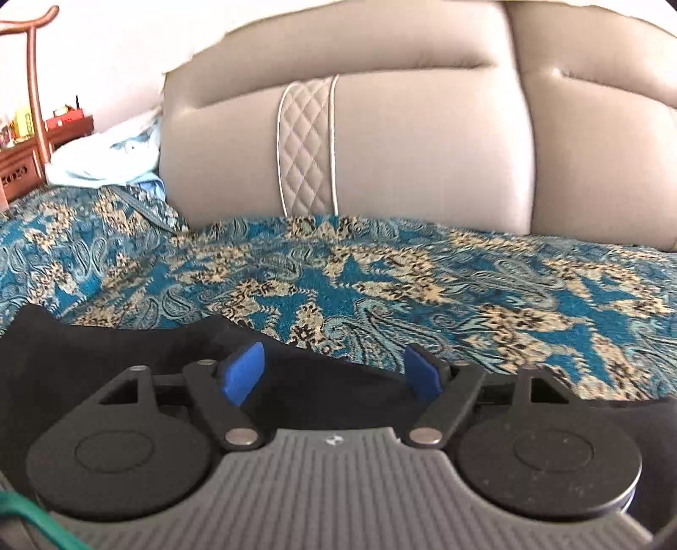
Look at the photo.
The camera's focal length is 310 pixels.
The depth at the spot at pixel (342, 136) is forty-one centimetres.
The estimated depth of the beige padded headboard located at (381, 148) from the camera is forty centimetres.
The z-distance from the camera to the pants located at (127, 351) is twenty centimetres.
The depth of the spot at pixel (278, 476) is five centimetres.
The spot at pixel (458, 371) is at a depth of nine centimetres.
Between the spot at pixel (100, 407) and the spot at pixel (205, 205), the one more in the foreground is the spot at pixel (100, 407).
